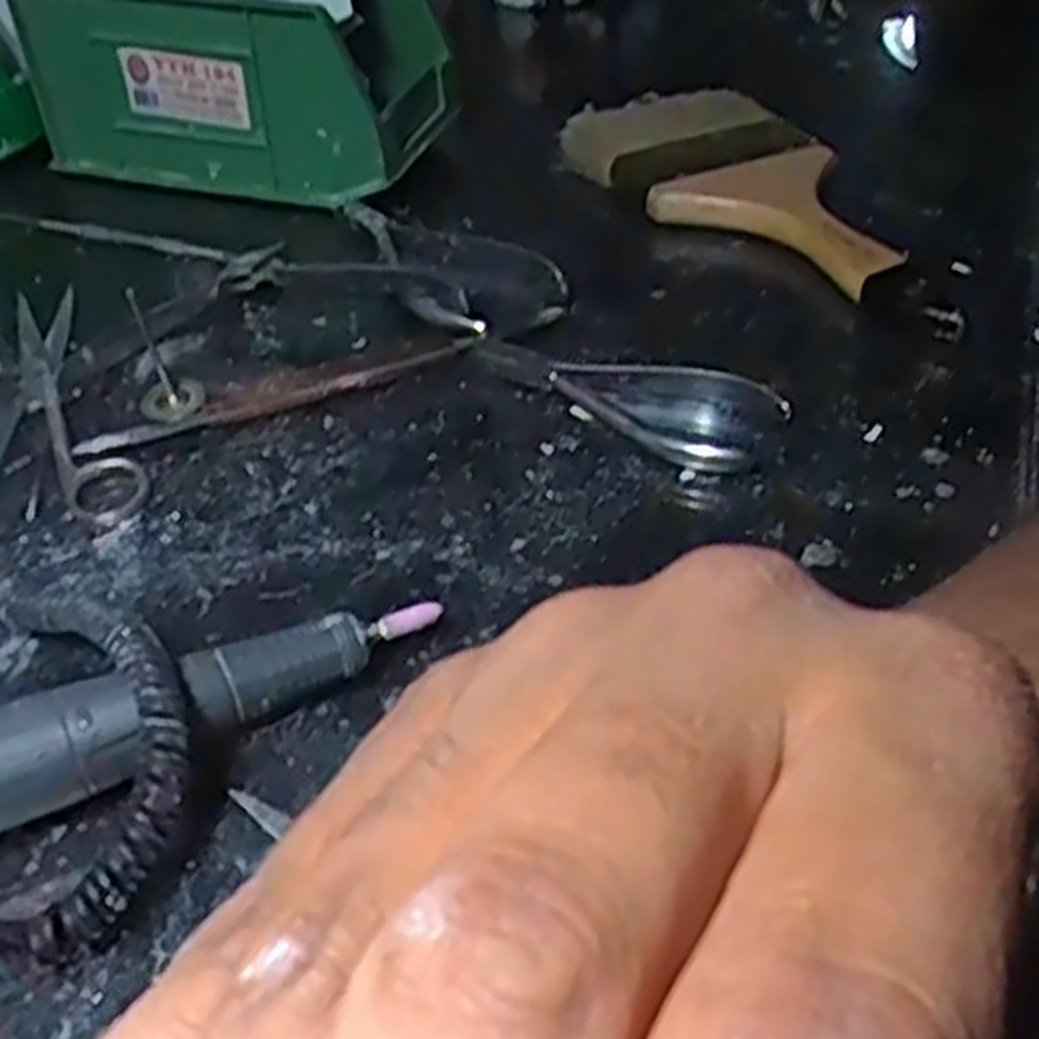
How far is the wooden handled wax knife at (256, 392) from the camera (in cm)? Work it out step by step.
Edge pixels: (81, 441), (475, 345)
Real size across the view ≈ 14.0 cm
Size in the image = √((475 - 81)² + (441 - 345)²) = 406 px
Focal length ≈ 1150 px
Depth = focal length × real size / size in the image = 1150 × 14.0 / 406 = 39.7 cm
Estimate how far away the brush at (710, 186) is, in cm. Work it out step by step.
Edge pixels: (565, 122), (905, 257)
Real size across the view ≈ 16.6 cm
Size in the image = √((905 - 565)² + (257 - 122)²) = 366 px
Depth = focal length × real size / size in the image = 1150 × 16.6 / 366 = 52.2 cm
